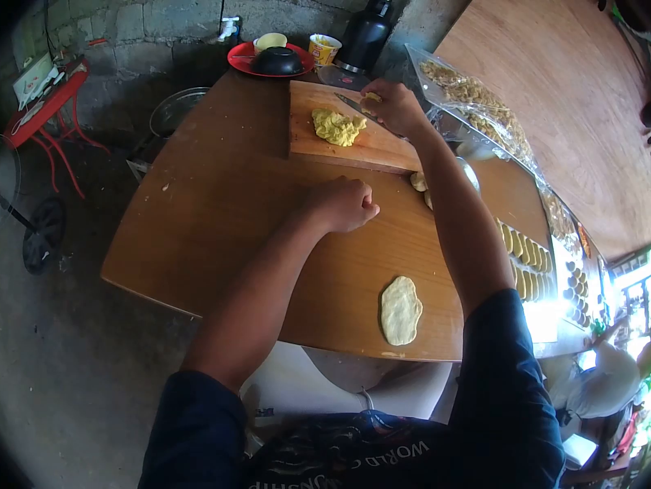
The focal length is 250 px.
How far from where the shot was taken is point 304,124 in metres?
0.466

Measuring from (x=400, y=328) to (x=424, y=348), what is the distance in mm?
68

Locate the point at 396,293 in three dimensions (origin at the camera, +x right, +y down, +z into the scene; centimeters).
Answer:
(11.9, 8.3, 40.7)

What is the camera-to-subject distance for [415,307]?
0.408 metres

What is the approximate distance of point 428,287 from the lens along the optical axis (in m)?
0.435

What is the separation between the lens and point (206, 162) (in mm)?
394

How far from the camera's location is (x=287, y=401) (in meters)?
0.455

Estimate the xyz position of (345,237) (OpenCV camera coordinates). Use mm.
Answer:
(35, -13, 432)

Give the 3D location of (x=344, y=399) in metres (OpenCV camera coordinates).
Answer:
(0.044, 0.366, 0.512)

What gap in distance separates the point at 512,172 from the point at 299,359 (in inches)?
39.53

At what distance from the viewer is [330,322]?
1.216 ft

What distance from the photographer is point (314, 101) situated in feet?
1.676

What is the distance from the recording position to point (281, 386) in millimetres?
478

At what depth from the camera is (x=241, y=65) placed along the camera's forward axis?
509 millimetres

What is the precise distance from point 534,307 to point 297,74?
93.3cm

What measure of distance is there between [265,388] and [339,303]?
272mm

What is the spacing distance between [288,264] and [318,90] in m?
0.468
